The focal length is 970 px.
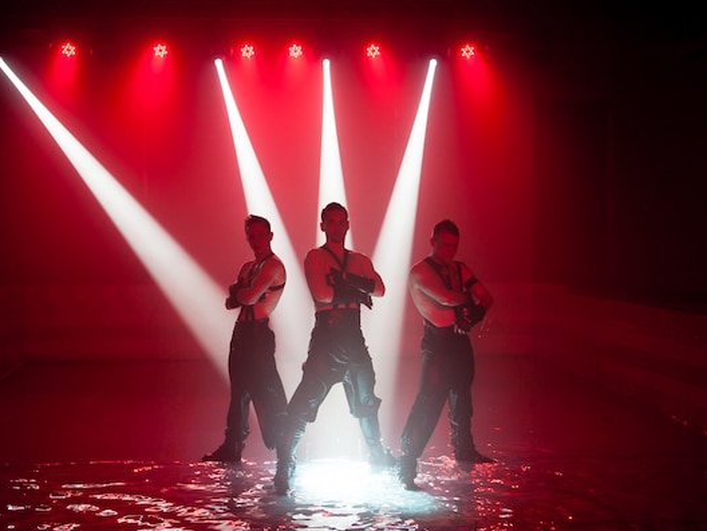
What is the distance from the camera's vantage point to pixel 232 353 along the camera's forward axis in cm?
690

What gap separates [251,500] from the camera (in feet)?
19.6

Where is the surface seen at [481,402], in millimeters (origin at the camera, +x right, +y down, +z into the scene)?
(1276, 1370, 9732)

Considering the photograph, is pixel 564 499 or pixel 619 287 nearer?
pixel 564 499

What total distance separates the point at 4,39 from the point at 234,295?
6978mm

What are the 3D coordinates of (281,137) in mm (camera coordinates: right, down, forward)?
(-992, -1771, 13422)

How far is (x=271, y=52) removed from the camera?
13.0 meters

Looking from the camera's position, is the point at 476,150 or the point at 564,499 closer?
the point at 564,499

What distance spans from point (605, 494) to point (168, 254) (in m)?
8.57

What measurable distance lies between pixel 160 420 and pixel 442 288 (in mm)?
3457

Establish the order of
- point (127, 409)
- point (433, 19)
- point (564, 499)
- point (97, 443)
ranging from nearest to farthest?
point (564, 499) < point (97, 443) < point (127, 409) < point (433, 19)

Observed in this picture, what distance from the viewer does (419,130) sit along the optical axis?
13603 millimetres

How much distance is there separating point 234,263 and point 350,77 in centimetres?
303

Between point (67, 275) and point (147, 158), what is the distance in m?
1.96

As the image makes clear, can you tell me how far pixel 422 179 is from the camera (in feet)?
44.7

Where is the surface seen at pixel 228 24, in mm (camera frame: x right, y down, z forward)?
(-1592, -3056, 12304)

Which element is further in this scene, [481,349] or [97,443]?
[481,349]

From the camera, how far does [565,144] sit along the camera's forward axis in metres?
14.0

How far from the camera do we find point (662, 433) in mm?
8115

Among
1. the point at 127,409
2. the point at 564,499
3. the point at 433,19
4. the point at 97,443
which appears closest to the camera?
the point at 564,499

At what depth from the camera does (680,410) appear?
8.57m

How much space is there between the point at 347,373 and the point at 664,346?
375cm

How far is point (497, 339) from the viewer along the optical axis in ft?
44.1
